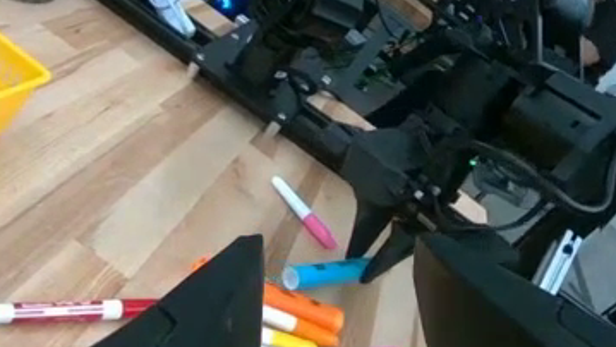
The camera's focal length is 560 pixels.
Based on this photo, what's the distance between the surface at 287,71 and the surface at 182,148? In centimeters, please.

18.3 cm

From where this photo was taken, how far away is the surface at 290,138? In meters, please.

About 0.615 m.

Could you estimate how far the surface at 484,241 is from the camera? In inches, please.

About 15.8 in.

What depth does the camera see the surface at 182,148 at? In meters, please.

About 0.492 m.

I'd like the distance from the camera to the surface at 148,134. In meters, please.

0.478 m or so.

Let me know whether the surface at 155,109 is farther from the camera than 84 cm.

no

